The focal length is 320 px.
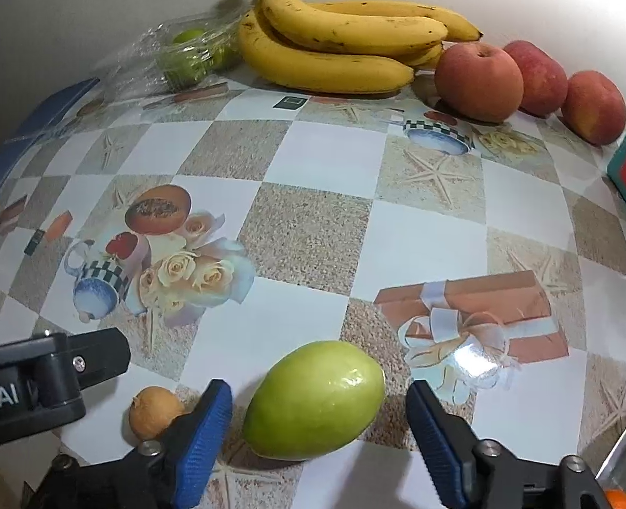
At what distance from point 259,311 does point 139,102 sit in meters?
0.30

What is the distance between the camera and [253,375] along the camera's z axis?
13.1 cm

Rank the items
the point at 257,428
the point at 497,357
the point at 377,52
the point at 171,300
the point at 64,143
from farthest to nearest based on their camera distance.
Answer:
the point at 64,143 → the point at 377,52 → the point at 171,300 → the point at 497,357 → the point at 257,428

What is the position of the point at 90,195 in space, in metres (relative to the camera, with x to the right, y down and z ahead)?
(-0.181, -0.056, 0.212)

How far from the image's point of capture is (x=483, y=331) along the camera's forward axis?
0.432 feet

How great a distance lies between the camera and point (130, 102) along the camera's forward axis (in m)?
0.30

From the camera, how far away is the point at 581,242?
0.15m

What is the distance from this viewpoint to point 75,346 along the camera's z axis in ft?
0.27

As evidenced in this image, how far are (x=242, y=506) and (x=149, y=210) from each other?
18.2cm

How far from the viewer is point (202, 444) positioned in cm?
7.4

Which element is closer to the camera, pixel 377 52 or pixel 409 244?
pixel 409 244

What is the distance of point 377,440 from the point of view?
0.368 feet

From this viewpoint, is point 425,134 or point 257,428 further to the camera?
point 425,134

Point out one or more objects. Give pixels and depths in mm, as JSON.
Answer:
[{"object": "green fruit", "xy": [315, 399], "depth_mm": 90}, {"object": "patterned tablecloth", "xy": [318, 164], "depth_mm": 195}, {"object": "small brown fruit", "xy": [155, 411], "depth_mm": 105}]

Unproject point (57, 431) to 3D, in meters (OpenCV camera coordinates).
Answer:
(-0.148, 0.093, 0.116)

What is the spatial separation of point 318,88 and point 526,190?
175 mm

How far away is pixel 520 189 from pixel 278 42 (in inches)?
9.01

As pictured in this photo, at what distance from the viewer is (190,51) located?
253mm
